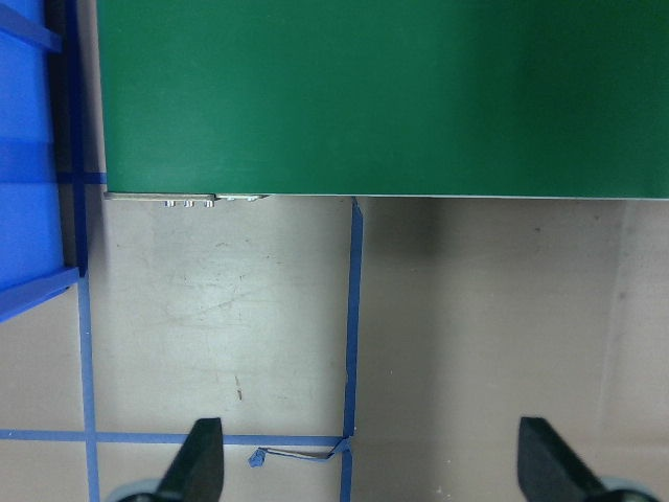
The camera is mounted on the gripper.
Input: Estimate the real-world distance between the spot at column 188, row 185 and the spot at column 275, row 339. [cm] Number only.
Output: 16.6
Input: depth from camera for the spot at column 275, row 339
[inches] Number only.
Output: 17.4
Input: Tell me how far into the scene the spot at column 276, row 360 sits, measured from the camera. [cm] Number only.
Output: 44.5
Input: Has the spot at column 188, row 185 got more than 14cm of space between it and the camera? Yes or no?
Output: Yes.
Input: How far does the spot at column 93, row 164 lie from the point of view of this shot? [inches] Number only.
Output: 16.2
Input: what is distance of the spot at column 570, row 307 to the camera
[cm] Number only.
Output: 44.3
